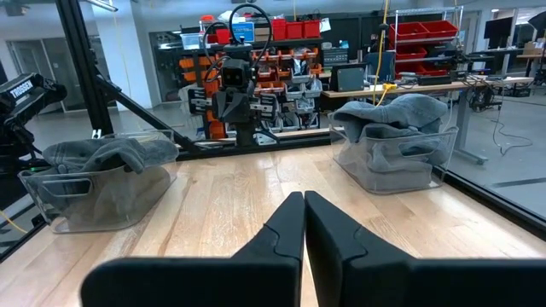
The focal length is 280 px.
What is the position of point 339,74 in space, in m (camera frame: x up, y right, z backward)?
(0.686, 0.565, -2.325)

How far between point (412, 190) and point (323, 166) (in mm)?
202

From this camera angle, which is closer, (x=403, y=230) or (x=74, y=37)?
(x=403, y=230)

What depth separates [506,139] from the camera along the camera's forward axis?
9.980 ft

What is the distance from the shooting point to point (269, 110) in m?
0.602

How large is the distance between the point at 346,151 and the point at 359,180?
0.075m

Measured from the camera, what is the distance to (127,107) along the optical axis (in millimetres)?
686

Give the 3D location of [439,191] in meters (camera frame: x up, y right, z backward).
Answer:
(-0.066, 0.295, -0.479)

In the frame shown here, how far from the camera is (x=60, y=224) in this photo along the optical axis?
45.1 centimetres

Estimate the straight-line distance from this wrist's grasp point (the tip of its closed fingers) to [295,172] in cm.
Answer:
50.8

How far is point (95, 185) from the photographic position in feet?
1.368

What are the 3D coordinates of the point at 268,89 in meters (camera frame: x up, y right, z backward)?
(0.545, -0.049, -2.293)

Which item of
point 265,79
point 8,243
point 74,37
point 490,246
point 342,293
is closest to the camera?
point 342,293

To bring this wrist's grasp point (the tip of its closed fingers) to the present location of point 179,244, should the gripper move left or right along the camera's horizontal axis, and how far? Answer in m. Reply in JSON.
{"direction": "left", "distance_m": 0.148}

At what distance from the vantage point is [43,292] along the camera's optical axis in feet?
1.053

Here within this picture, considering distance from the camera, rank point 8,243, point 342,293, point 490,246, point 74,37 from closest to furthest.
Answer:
point 342,293 < point 490,246 < point 8,243 < point 74,37

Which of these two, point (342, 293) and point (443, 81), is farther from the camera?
point (443, 81)

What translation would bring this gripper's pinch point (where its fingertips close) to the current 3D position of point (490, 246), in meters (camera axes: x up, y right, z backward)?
(-0.098, 0.263, -0.228)

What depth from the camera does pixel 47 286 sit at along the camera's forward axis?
1.081 feet

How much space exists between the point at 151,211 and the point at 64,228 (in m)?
0.136

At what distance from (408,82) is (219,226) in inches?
106.42

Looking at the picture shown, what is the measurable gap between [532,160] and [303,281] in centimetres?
323.6

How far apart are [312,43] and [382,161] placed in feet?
6.686

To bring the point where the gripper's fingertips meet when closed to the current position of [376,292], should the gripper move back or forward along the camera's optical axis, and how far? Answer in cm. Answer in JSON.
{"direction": "back", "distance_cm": 6.6}

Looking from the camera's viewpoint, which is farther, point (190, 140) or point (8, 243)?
point (190, 140)

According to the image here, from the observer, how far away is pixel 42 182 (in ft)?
1.346

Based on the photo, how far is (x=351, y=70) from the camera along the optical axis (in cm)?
233.2
